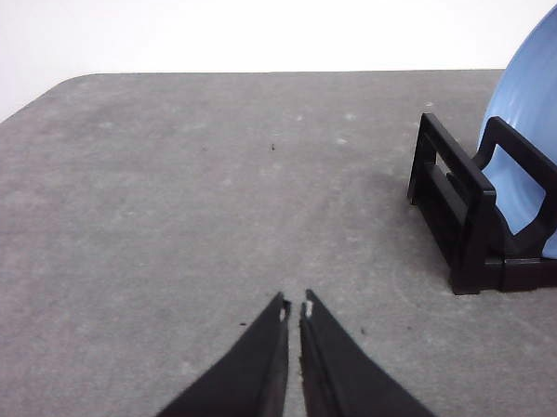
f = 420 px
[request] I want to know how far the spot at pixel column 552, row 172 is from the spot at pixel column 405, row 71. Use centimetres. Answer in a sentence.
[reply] Measured point to point, the spot at pixel column 552, row 172 and the spot at pixel column 405, row 71 are 47.5 centimetres apart.
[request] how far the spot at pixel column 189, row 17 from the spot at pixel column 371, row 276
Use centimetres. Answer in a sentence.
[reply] distance from the spot at pixel column 189, row 17 to the spot at pixel column 371, row 276 is roughly 54.9 centimetres
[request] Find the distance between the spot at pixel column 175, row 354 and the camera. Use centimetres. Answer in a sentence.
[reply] The distance from the camera to the spot at pixel column 175, row 354 is 24.8 centimetres.
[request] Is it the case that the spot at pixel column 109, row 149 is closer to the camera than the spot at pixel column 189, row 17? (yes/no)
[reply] yes
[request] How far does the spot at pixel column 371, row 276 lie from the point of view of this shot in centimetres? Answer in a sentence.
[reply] The estimated depth of the spot at pixel column 371, row 276 from the camera is 29.3 centimetres.
